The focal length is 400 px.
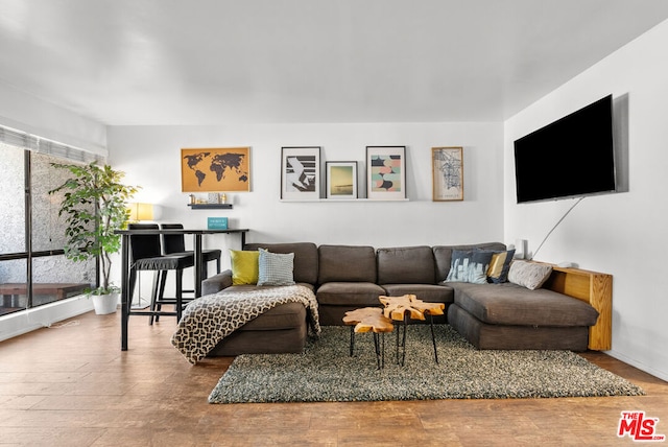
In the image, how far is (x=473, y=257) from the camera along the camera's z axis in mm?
4387

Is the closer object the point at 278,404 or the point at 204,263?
the point at 278,404

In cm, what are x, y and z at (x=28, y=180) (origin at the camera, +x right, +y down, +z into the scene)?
(-325, -46, 421)

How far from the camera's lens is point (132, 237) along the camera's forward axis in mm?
3785

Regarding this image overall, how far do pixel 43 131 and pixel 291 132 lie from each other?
275 cm

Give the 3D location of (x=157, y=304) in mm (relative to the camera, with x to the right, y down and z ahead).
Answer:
(-1999, 914, 4473)

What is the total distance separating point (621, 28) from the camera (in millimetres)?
2801

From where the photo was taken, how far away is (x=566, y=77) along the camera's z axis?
12.2 ft

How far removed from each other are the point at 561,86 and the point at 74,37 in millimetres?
4239

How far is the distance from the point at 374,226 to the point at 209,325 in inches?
105

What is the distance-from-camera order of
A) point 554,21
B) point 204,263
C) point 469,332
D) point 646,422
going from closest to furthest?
point 646,422
point 554,21
point 469,332
point 204,263

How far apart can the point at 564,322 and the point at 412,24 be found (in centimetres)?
257

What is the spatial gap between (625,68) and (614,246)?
141 cm

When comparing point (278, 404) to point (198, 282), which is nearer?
point (278, 404)

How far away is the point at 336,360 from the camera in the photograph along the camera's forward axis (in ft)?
10.1

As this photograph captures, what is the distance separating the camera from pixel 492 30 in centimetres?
280

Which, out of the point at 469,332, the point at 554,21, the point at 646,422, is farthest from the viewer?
the point at 469,332

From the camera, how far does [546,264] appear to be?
3797 mm

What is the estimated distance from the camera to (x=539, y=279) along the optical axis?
3.69 meters

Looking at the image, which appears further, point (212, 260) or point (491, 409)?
point (212, 260)

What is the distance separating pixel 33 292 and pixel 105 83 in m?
2.37

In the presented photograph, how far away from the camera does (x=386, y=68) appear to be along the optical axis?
344 centimetres

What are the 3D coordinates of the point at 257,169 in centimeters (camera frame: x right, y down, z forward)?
(-101, -71, 522)
